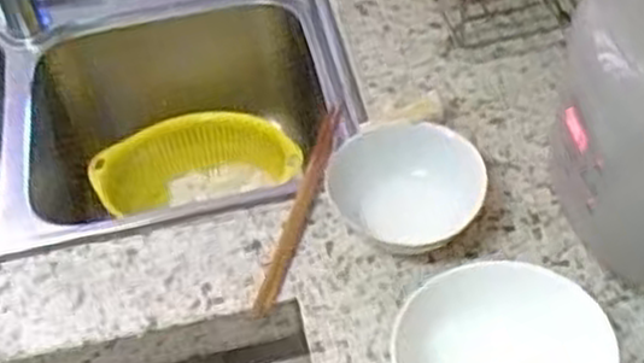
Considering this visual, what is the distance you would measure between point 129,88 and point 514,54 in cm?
44.8

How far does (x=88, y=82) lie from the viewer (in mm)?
1093

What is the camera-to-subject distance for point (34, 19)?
3.414ft

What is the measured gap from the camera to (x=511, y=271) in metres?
0.673

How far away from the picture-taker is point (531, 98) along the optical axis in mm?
905

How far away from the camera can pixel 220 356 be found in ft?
2.640

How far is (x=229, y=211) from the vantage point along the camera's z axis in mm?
838

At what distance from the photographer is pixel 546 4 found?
0.959 metres

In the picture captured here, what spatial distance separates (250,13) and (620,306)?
0.559m

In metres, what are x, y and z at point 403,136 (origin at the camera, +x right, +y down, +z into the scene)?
(0.071, -0.038, 0.806)

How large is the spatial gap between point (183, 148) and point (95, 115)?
0.109m

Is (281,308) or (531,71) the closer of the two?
(281,308)

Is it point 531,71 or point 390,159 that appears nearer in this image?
point 390,159

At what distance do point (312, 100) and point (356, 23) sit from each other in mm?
147

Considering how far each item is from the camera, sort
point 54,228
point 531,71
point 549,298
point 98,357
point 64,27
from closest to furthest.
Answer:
point 549,298, point 98,357, point 54,228, point 531,71, point 64,27

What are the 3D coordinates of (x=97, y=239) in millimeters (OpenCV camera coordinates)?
(-196, 51, 823)

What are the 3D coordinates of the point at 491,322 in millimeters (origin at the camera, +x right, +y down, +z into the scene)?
(124, 103, 675)

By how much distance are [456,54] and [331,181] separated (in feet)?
0.755

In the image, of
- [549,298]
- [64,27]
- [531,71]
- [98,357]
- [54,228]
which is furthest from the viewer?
[64,27]

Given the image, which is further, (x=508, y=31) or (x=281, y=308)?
(x=508, y=31)

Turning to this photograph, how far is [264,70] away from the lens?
111.2cm

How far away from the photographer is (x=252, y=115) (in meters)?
1.128

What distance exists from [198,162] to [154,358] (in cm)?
38.8
